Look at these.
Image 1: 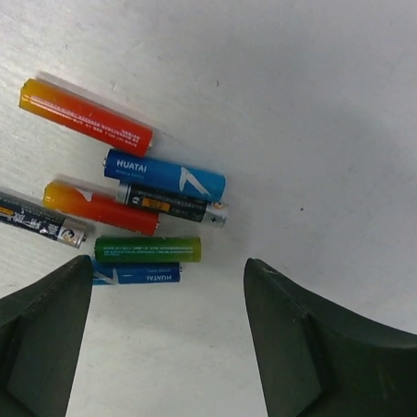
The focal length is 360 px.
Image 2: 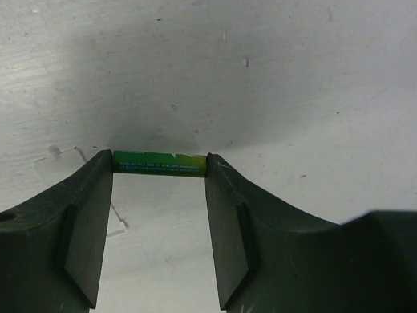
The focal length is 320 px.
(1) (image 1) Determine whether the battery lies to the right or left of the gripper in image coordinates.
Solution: left
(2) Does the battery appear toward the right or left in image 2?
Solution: left
